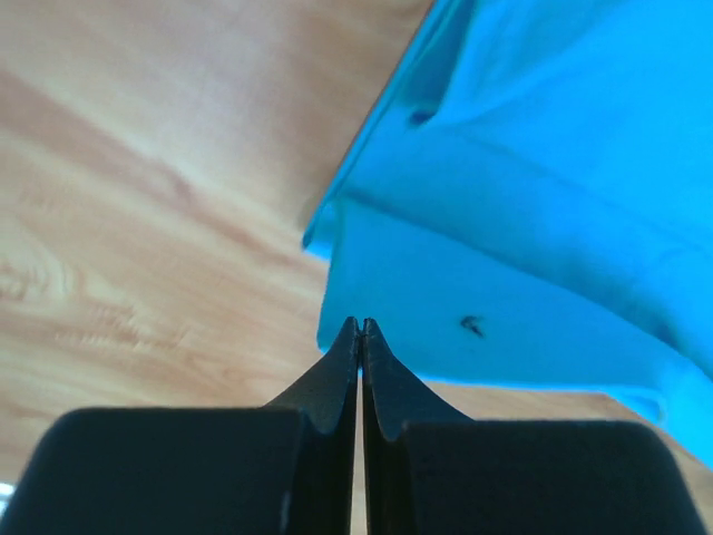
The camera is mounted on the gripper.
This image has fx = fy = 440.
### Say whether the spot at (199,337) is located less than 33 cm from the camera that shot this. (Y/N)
Y

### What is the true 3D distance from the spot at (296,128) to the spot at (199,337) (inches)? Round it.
About 5 in

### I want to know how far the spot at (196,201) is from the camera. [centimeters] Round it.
About 19 cm

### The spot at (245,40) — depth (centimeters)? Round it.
About 16 cm

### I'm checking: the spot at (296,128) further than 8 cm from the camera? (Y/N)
Y

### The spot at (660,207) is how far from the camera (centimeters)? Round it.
About 20 cm

